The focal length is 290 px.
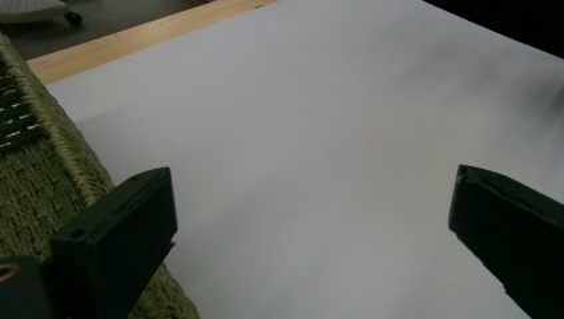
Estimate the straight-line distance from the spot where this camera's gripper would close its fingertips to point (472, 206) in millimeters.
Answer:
55

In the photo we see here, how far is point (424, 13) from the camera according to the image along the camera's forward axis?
0.516 m

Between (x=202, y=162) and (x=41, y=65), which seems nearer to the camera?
(x=202, y=162)

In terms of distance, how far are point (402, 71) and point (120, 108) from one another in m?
0.358

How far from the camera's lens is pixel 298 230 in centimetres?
23.9

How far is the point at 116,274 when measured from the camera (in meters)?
0.062

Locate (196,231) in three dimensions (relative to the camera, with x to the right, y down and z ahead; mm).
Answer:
(-68, 59, 231)

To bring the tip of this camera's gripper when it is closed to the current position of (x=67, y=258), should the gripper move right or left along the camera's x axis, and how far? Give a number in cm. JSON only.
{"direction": "left", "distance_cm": 5.2}

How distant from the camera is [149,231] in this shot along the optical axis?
7.4 centimetres

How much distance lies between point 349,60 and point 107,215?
1.294 feet

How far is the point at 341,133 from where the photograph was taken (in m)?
0.312

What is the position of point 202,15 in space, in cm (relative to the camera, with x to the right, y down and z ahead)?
(-13.0, -24.0, 47.8)

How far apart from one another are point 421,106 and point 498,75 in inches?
6.40

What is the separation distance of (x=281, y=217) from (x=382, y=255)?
0.088 meters

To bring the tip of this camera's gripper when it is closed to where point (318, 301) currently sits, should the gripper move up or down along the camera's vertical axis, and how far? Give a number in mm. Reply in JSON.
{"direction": "down", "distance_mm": 96}

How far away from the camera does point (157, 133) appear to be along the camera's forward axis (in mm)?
292

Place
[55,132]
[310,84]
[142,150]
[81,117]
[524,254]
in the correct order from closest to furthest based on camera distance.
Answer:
[524,254], [55,132], [142,150], [81,117], [310,84]

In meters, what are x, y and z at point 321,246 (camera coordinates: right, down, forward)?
(0.033, 0.071, 0.232)

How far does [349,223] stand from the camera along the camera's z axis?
24.7 cm

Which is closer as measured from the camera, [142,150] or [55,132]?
[55,132]

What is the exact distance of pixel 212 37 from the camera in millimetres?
409

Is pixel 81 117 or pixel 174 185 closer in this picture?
pixel 174 185

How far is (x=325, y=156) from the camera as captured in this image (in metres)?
0.291

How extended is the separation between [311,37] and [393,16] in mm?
177

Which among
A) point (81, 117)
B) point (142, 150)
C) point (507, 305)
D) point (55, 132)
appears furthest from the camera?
point (81, 117)

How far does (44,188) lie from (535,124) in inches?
20.70

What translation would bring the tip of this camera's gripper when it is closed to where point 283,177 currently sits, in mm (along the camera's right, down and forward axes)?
(-8, 11, 158)
